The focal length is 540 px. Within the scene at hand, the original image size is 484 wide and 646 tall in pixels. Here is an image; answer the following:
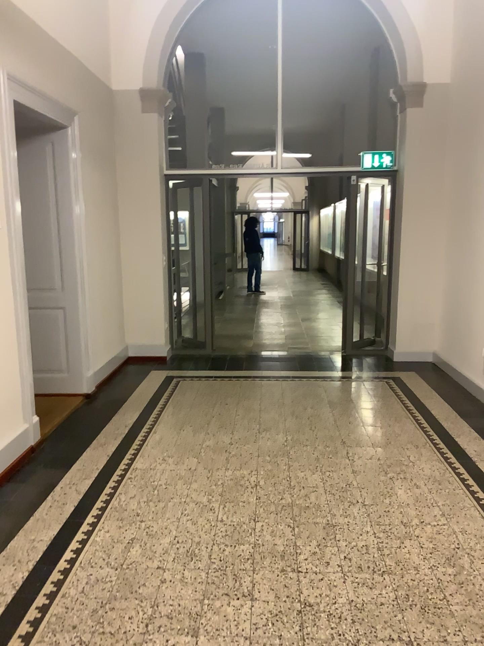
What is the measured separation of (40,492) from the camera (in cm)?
312

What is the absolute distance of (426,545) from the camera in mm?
2584

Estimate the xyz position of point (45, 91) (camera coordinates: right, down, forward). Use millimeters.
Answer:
(-1474, -1695, 4047)

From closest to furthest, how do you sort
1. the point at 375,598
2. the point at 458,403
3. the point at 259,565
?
the point at 375,598
the point at 259,565
the point at 458,403

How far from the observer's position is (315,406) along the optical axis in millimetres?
4578

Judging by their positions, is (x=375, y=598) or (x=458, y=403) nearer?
(x=375, y=598)

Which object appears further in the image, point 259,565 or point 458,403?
point 458,403

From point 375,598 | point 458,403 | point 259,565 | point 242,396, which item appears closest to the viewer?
point 375,598

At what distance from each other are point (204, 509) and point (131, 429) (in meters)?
1.33

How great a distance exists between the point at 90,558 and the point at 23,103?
283 cm

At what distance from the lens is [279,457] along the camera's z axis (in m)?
3.60

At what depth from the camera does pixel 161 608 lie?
2.18 meters

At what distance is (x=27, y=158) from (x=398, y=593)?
154 inches

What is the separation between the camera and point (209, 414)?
442cm

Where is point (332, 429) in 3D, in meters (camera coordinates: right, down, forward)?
(0.69, 0.86, 4.07)

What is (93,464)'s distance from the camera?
349cm

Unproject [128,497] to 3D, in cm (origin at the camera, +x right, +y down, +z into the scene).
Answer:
(-64, 103, 307)

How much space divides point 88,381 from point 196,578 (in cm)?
286

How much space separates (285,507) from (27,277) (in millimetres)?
3035

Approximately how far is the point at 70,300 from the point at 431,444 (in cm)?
316

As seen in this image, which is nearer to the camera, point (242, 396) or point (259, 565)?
point (259, 565)

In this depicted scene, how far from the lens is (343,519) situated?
2.81m

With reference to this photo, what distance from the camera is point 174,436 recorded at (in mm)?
3943
